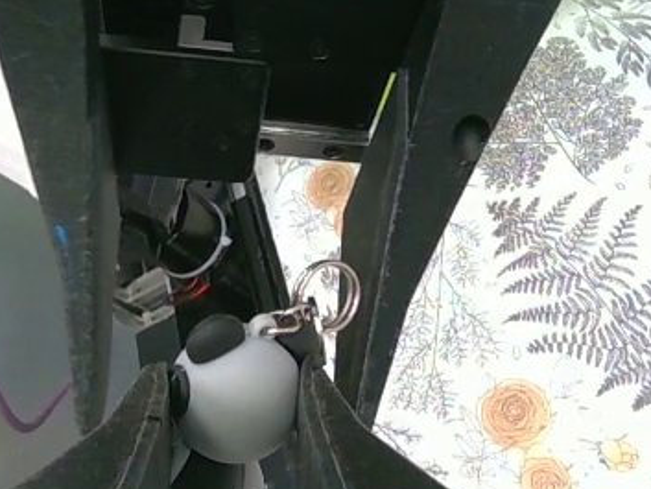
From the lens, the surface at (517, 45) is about 146 millimetres away.
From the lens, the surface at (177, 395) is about 130 millimetres away.
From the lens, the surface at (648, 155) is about 451 millimetres away.
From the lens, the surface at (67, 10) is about 133 millimetres away.
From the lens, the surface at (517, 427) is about 417 millimetres away.
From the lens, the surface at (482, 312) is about 455 millimetres away.
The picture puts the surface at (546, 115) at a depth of 492 millimetres.
